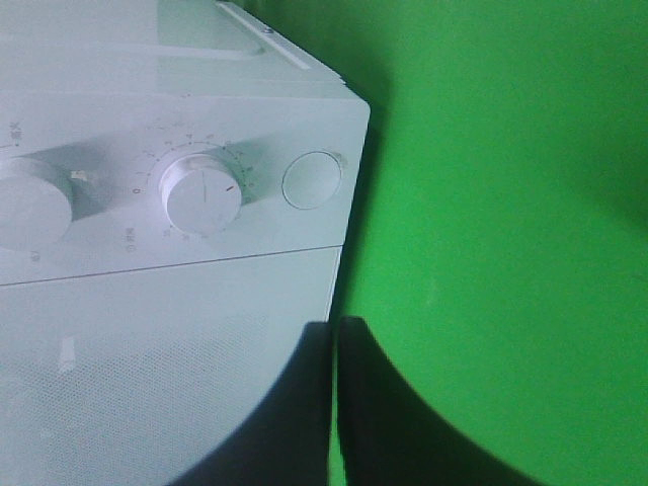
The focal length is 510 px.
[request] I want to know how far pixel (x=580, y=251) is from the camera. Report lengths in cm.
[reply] 17.9
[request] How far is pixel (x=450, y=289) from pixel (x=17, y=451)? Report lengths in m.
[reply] 0.260
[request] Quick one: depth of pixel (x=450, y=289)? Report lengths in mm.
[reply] 242
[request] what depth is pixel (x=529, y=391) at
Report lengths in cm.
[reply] 20.0
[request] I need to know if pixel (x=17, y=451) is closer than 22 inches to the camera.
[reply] yes
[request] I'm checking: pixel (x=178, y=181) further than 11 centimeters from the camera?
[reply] yes
